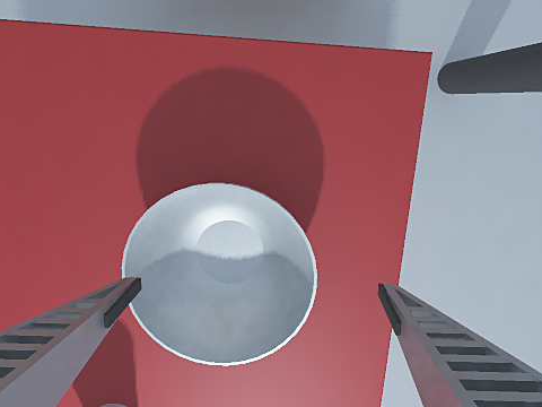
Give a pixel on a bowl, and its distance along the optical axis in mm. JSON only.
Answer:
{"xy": [220, 274], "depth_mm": 512}

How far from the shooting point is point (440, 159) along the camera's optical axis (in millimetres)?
1289

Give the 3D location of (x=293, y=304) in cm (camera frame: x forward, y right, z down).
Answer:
(47.1, 2.5, 11.1)

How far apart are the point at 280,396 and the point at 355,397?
0.096m

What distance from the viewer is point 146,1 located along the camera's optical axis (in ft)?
4.005

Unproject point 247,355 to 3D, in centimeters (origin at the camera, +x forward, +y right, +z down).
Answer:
(45.7, -2.4, 16.2)

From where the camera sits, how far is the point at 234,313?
0.504m

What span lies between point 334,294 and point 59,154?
356 millimetres

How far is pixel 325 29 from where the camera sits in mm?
1216

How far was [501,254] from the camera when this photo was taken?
4.434ft

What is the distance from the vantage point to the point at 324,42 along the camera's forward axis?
1224 mm

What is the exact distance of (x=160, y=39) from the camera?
1.495 feet

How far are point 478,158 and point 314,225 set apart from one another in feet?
3.249

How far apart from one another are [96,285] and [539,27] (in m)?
1.318

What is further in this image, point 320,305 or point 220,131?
point 320,305

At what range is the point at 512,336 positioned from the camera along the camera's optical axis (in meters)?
1.418
